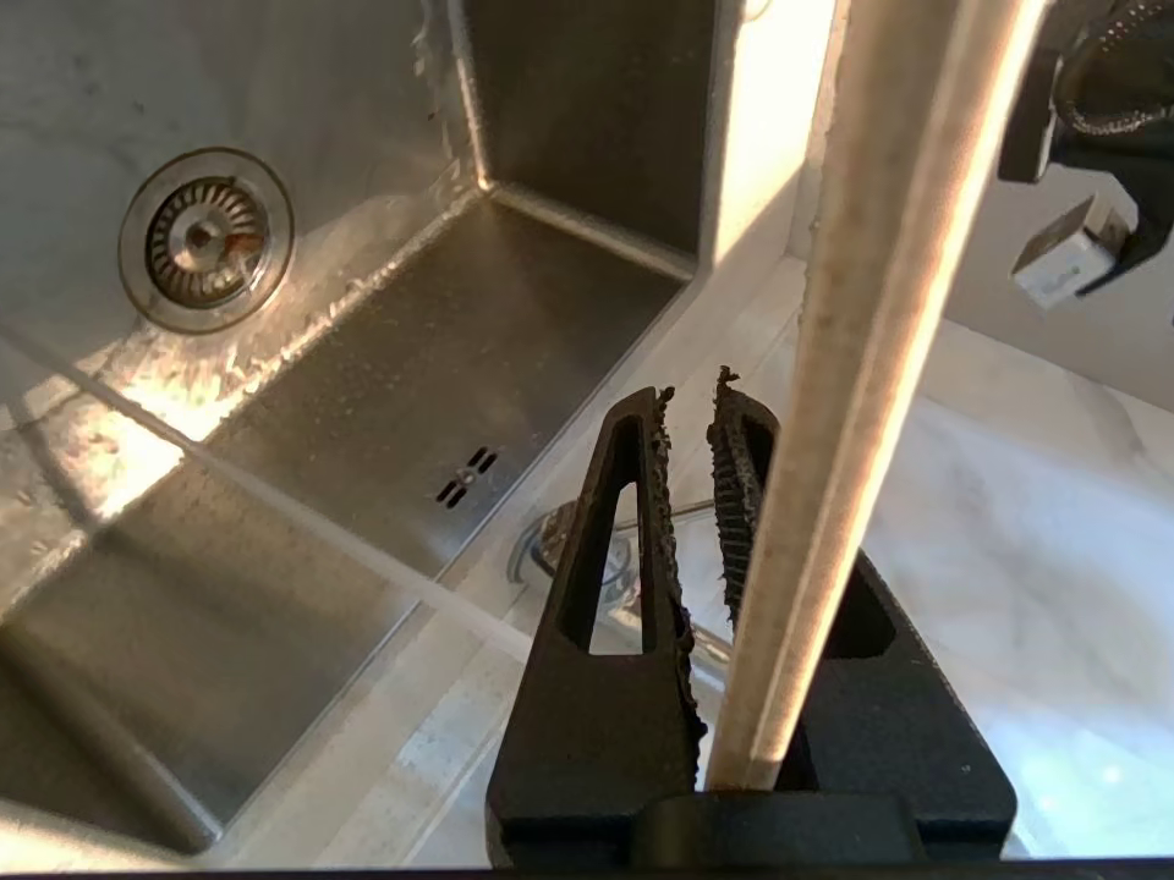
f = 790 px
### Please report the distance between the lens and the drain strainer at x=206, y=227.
47.1 cm

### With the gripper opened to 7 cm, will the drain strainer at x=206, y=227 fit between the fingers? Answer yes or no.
no

